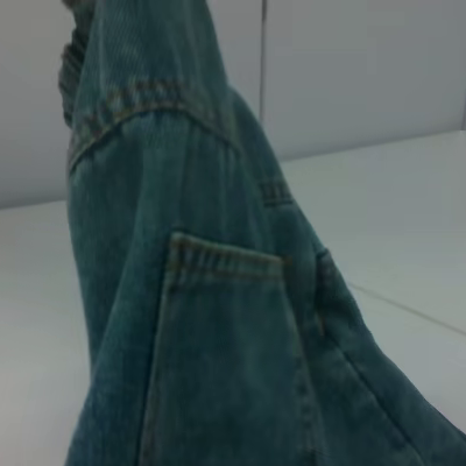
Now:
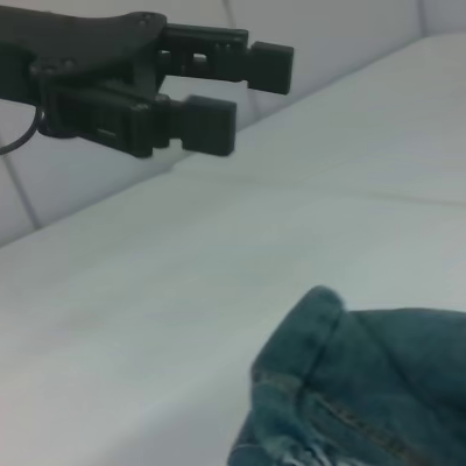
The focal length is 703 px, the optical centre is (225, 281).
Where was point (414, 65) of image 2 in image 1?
[447, 159]
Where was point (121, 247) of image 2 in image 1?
[42, 274]
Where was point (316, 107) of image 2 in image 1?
[329, 172]
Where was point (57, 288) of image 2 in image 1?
out of view
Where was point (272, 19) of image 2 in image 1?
[307, 57]
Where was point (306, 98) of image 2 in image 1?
[319, 158]
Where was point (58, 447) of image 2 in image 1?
out of view
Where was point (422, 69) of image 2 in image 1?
[457, 165]
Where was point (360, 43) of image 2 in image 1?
[393, 117]
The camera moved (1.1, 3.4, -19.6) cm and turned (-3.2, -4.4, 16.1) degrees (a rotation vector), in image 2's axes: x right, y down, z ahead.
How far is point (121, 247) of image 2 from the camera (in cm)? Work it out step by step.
Match in image 1: (42, 274)
Lens distortion: small
With the camera's turn undone = (42, 274) rotated by (3.2, 4.4, -16.1) degrees = (98, 278)
Shift in y = 278 − 247 = 31 px
Pixels from centre = 278 − 281 = -3 px
Depth = (focal length × move down − pixels from centre × move ahead) ÷ shift = (703 × 3.4 − (-3) × (-19.6)) ÷ 31 = (2390.2 − 58.8) ÷ 31 = 2331.4 ÷ 31 = 75.2 cm
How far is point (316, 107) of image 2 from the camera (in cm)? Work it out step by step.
Match in image 1: (329, 172)
Lens distortion: small
With the camera's turn undone = (329, 172) rotated by (3.2, 4.4, -16.1) degrees = (345, 97)
Shift in x = 345 − 316 = 29 px
Pixels from centre = 345 − 225 = 120 px
Depth = (focal length × move right − pixels from centre × move ahead) ÷ shift = (703 × 1.1 − 120 × (-19.6)) ÷ 29 = (773.3 − (-2352)) ÷ 29 = 3125.3 ÷ 29 = 107.8 cm
